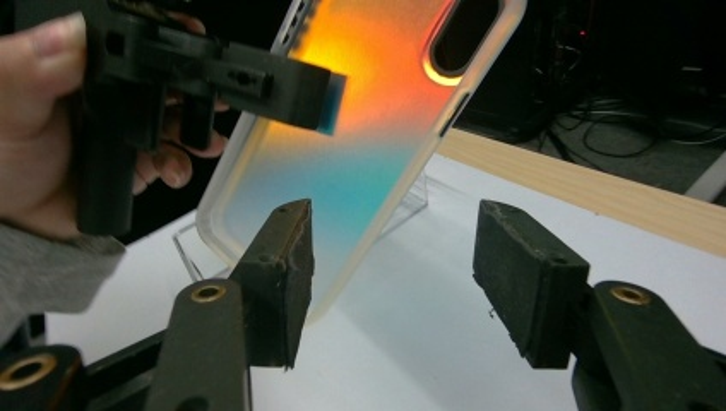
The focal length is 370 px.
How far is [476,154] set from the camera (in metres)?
0.53

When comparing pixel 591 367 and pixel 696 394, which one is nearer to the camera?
pixel 696 394

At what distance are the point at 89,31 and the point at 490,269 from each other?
0.528ft

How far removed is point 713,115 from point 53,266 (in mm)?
2111

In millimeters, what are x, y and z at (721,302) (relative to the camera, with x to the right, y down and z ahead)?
(263, 71, 271)

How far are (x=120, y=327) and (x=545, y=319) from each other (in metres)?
0.43

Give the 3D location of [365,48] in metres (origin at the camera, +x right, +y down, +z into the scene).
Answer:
(0.001, -0.055, 0.132)

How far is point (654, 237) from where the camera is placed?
32.9 centimetres

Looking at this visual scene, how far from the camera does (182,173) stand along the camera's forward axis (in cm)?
19.6

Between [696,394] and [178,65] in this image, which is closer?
[696,394]

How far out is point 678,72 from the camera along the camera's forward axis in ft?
4.54

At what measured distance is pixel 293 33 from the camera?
14.2 cm

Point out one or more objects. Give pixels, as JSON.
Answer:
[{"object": "clear stand", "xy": [410, 199]}]

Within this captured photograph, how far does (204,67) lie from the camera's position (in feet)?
0.45

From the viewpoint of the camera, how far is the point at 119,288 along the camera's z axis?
0.43m

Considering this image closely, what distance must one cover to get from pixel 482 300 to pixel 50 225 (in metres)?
0.30

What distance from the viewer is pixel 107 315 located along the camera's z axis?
1.314 feet

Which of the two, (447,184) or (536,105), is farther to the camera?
(536,105)
